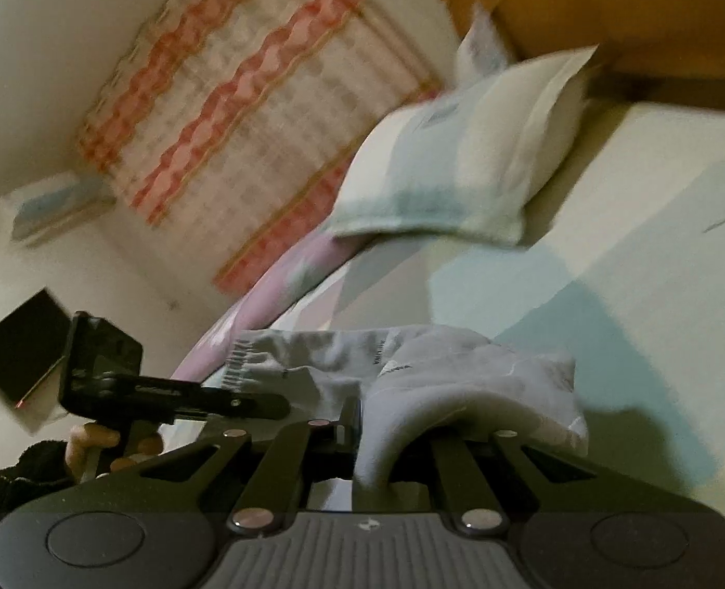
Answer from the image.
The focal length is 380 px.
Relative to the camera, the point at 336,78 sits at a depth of 226 centimeters.
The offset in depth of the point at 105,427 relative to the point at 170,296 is -261 centimeters.
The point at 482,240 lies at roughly 54 centimeters from the camera.
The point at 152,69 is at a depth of 223 centimeters.
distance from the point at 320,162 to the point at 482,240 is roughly 219 centimeters
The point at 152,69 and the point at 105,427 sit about 302 centimeters from each other.
